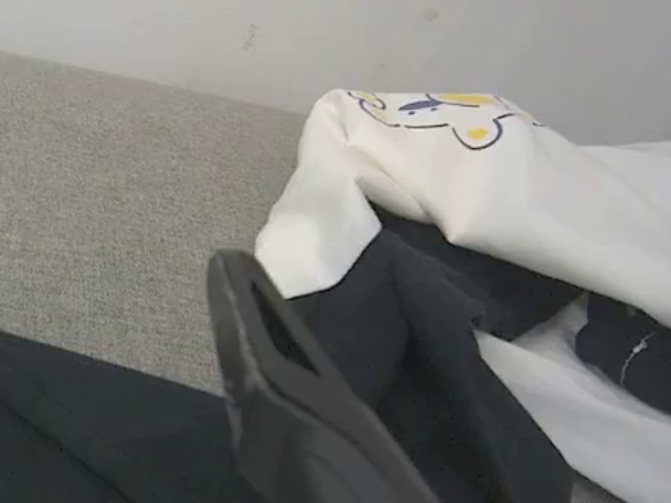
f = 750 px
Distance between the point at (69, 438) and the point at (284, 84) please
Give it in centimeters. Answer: Just about 44 centimeters.
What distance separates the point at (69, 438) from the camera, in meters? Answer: Estimated at 0.19 meters.
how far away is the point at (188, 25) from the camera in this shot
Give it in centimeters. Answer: The depth is 54 centimeters.
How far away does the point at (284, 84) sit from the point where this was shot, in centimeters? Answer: Maybe 59 centimeters.
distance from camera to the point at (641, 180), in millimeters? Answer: 314 millimeters or so.
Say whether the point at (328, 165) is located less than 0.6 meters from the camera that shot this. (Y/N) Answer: Y
